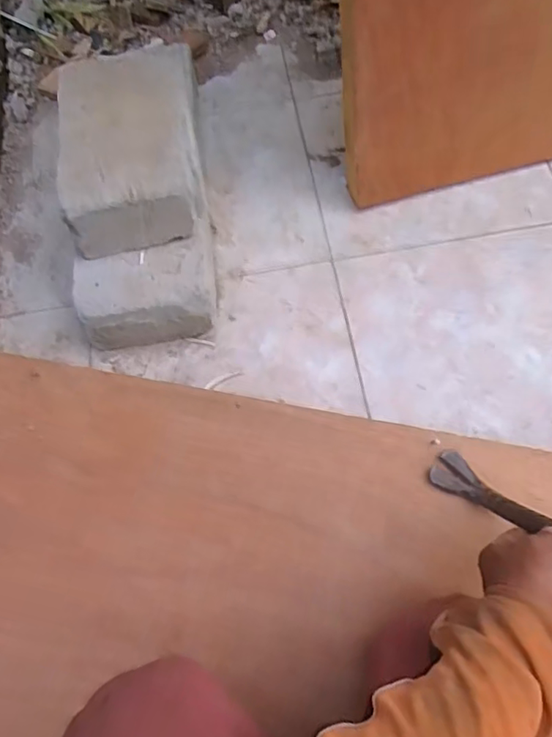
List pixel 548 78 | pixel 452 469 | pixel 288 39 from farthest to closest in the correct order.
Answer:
pixel 288 39 > pixel 548 78 > pixel 452 469

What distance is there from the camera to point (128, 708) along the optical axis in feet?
1.226

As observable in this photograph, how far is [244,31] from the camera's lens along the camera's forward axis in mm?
1283

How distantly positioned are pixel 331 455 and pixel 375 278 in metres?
0.413

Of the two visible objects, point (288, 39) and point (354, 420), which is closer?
point (354, 420)

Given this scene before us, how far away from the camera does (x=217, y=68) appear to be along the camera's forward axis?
122.5 cm

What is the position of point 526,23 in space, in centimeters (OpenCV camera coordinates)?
(36.4, -50.2, 83.7)

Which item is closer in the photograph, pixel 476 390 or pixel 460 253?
pixel 476 390

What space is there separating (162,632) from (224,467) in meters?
0.176

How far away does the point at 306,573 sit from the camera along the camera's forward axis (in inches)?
23.62

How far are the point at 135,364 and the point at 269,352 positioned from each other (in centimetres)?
21.1

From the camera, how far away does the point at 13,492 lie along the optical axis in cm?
60.9

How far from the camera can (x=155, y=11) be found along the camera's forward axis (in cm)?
131.7

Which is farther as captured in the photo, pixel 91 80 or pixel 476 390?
pixel 91 80

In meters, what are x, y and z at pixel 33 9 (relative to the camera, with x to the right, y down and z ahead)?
(-0.551, -0.814, 1.303)

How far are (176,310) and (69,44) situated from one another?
0.875 meters

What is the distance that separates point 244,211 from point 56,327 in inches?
15.02

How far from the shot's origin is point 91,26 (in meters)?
1.314

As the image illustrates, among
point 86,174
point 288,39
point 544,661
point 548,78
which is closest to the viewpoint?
point 544,661

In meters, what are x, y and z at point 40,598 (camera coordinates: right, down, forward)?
(-0.253, 0.247, 0.617)

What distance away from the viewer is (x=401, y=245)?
95.3cm

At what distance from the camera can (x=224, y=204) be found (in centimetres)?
103.9
